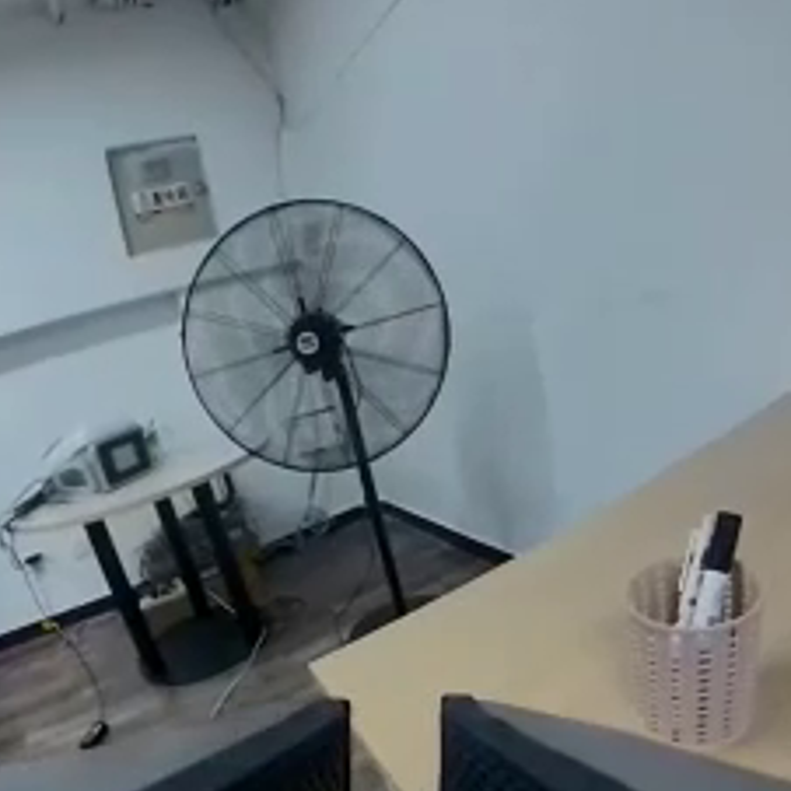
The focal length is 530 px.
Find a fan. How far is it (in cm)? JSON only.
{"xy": [316, 334], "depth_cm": 153.1}
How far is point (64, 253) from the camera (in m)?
2.255
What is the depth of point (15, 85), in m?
2.023
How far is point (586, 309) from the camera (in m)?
1.330
